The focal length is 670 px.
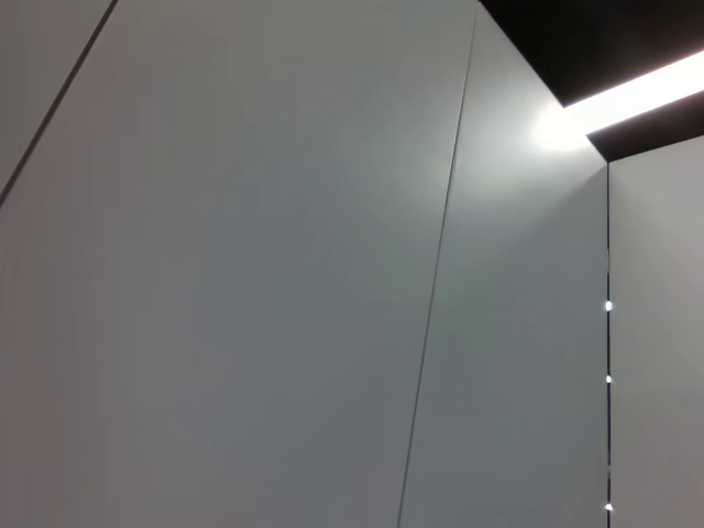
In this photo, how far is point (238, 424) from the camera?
477 mm

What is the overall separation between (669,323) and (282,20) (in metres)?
0.67

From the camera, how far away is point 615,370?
966 millimetres

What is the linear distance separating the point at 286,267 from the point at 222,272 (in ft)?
0.21

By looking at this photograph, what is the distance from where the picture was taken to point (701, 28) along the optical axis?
98.99 inches

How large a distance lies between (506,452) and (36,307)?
51.3 cm

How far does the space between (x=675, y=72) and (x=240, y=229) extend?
2496 millimetres

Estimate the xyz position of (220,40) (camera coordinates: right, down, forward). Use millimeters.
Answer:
(-98, -180, 535)

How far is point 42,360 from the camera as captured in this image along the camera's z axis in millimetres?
391

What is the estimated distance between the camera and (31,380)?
385mm

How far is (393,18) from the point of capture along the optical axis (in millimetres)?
730

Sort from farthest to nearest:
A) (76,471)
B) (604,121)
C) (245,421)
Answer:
(604,121) → (245,421) → (76,471)

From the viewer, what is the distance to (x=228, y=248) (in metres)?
0.50

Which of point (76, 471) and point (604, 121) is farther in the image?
point (604, 121)

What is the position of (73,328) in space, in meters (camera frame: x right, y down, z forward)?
(-0.164, 0.037, 0.407)

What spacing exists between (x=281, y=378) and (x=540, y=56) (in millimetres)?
2661

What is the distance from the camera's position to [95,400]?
40.7 centimetres

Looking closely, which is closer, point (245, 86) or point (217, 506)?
point (217, 506)

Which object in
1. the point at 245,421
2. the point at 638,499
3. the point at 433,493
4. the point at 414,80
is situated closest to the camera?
the point at 245,421

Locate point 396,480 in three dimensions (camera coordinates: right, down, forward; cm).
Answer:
(4.5, 18.5, 58.5)

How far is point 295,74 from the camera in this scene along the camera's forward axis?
59.2cm

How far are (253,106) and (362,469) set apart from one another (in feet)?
1.02

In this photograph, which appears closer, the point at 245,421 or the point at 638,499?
the point at 245,421
